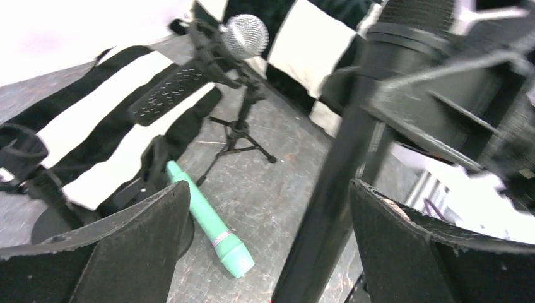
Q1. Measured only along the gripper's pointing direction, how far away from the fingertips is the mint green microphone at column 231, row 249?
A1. 7.2 cm or so.

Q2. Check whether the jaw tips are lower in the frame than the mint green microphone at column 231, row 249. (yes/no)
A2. No.

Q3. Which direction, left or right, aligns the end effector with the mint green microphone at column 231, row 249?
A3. Looks like left.

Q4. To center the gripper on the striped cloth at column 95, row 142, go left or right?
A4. Pretty sure it's left.

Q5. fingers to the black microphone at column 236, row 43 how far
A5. My estimate: 22.9 cm.

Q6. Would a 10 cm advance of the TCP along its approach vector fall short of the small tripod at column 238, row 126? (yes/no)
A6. yes

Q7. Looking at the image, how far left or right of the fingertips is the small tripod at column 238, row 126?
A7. That's 5.5 cm left.

